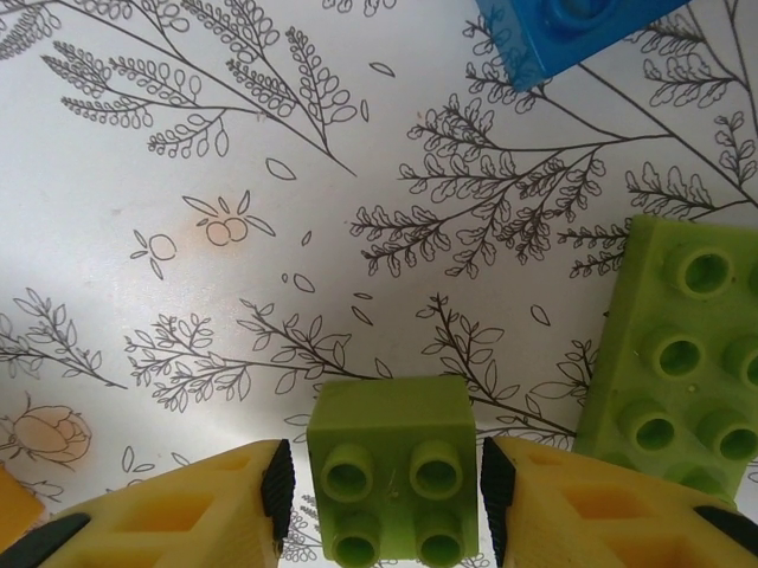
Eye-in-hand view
For someone facing the lens head-on, which arm, left or right, would have to reach across their body to touch the blue brick at x=569, y=30?
a) right
b) left
a
Viewing this image upside down (turned, not mirrored), which side of the longer green brick at x=681, y=367 is the small green two-by-two brick at x=393, y=468 on, right or left?
a) left
b) right
b
If the arm on the image's right takes whichever of the two is further right, which does it take, the longer green brick at x=681, y=367 or the small green two-by-two brick at x=393, y=468?
a) the longer green brick
b) the small green two-by-two brick
a
